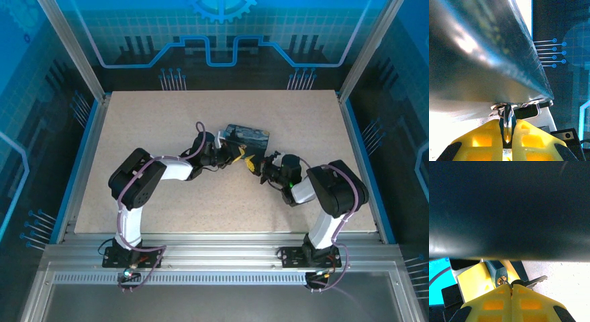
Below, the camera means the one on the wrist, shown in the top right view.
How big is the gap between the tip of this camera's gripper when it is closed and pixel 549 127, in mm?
136

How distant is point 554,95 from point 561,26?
304mm

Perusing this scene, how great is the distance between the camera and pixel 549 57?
594 millimetres

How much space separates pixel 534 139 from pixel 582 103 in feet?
1.901

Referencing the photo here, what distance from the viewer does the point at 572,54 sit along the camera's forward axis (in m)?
0.559

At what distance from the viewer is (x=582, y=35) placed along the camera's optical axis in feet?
1.769

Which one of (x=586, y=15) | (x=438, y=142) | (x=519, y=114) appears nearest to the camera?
(x=438, y=142)

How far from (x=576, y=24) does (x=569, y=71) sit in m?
0.196

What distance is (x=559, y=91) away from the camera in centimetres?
59.3

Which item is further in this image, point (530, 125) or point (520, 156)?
point (530, 125)

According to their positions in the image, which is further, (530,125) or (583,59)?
(583,59)

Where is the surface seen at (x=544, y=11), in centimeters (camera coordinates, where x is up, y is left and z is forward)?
(30.9, -15.8, 58.5)

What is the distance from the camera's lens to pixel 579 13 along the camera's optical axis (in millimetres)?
537

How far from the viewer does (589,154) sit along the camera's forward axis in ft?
0.644

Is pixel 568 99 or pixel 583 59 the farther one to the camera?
pixel 568 99

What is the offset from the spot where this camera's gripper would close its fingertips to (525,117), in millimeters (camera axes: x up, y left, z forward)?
(-21, -25, 105)

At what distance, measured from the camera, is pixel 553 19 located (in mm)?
574

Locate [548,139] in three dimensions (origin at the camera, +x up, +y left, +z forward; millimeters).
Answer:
(-30, -20, 66)

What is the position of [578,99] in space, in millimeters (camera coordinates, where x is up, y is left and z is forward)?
(-80, -295, 567)

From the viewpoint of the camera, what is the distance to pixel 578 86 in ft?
1.844

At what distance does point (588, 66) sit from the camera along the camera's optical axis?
0.542 metres

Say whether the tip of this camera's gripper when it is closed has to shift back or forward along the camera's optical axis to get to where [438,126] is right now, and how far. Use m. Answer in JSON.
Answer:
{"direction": "forward", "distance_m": 0.048}

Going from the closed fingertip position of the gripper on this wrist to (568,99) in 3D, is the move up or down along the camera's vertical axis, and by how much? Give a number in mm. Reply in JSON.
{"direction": "down", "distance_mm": 51}

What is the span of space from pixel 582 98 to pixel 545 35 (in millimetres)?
318

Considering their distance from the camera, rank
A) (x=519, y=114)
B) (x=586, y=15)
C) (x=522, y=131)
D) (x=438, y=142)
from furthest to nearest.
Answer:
(x=586, y=15)
(x=519, y=114)
(x=438, y=142)
(x=522, y=131)

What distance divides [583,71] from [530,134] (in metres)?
0.567

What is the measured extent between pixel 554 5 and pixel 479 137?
0.649 m
